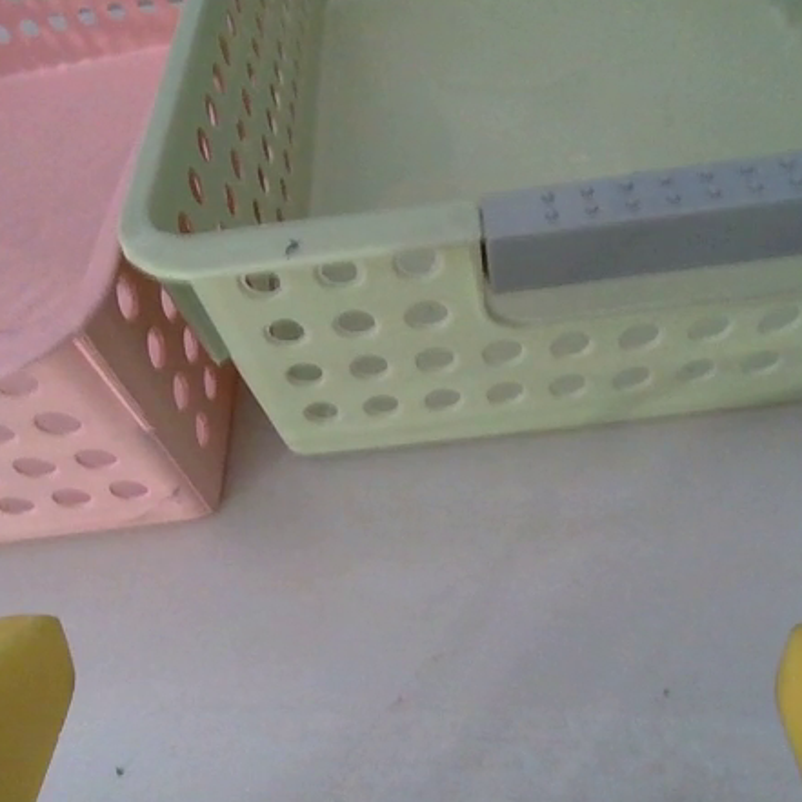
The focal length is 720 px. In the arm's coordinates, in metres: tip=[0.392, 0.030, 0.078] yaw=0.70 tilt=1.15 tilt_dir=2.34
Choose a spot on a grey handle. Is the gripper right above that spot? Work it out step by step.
Grey handle: at (726, 208)
Spot straight below the gripper: (467, 763)
Offset right in the image ≈ 0.050 m
Offset up in the image ≈ 0.061 m
Image right, in the arm's axes = (cos(yaw), sin(yaw)) = (cos(0.70), sin(0.70)) = (0.765, 0.644)
Image up, in the arm's axes = (-sin(yaw), cos(yaw)) = (-0.644, 0.765)
Move = offset right × image right + offset up × image up = 0.050 × (0.765, 0.644) + 0.061 × (-0.644, 0.765) = (-0.001, 0.079) m
Target = tip + move = (0.392, 0.030) + (-0.001, 0.079) = (0.391, 0.109) m
Distance to move = √((-0.001)² + 0.079²) = 0.079 m
Lined up (within 0.02 m)? 0.079 ≥ 0.02, so no
